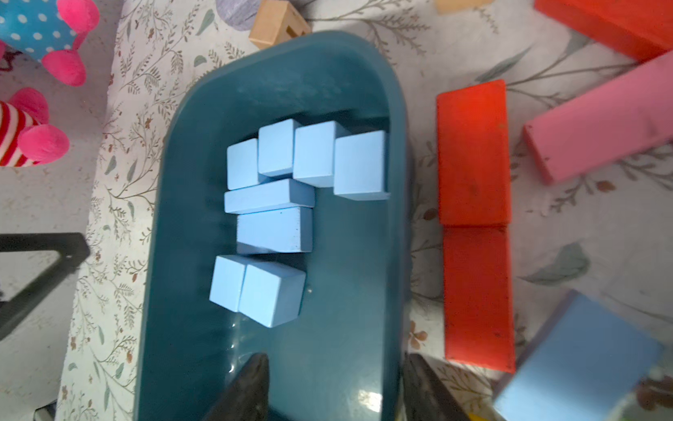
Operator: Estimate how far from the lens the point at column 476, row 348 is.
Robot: Depth: 5.0 inches.
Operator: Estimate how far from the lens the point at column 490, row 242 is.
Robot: Depth: 5.0 inches.
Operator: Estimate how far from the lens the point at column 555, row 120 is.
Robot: Depth: 4.7 inches.
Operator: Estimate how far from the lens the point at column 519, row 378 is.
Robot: Depth: 4.6 inches.
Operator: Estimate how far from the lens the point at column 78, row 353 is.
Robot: Depth: 14.4 inches.
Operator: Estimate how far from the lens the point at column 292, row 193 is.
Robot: Depth: 6.8 inches.
